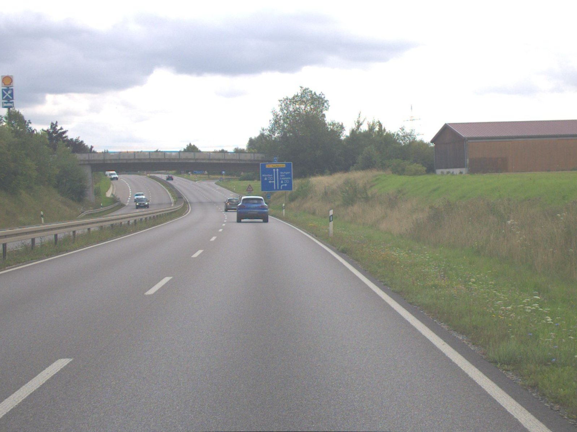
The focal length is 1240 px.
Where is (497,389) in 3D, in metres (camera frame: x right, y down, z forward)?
(1.65, 1.36, 9.75)

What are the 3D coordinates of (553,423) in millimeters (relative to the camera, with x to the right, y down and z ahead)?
(1785, 1390, 8340)

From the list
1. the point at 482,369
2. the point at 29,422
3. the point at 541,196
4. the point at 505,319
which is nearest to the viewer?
the point at 29,422

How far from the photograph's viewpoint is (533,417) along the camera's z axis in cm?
854

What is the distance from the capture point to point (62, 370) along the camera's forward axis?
1081 cm

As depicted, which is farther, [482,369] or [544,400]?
[482,369]

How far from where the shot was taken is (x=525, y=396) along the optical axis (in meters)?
9.42

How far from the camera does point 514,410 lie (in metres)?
8.79

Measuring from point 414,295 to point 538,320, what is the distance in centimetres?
448

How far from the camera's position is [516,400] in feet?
30.4

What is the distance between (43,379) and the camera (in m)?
10.3

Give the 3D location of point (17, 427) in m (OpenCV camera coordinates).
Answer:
(-1.80, 1.39, 8.20)

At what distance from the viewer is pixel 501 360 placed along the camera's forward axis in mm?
11292

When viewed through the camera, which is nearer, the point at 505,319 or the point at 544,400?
the point at 544,400

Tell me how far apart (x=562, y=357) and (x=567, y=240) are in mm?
15442

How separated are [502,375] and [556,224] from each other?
68.6ft

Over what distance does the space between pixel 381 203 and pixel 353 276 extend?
49870 millimetres

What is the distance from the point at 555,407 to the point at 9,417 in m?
3.92

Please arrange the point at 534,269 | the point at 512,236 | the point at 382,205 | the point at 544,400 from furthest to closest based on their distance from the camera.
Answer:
the point at 382,205, the point at 512,236, the point at 534,269, the point at 544,400

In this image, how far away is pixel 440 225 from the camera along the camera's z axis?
1775 inches

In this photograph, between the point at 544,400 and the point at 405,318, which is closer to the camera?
the point at 544,400

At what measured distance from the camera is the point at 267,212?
7366cm

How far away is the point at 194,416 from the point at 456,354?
4032 millimetres
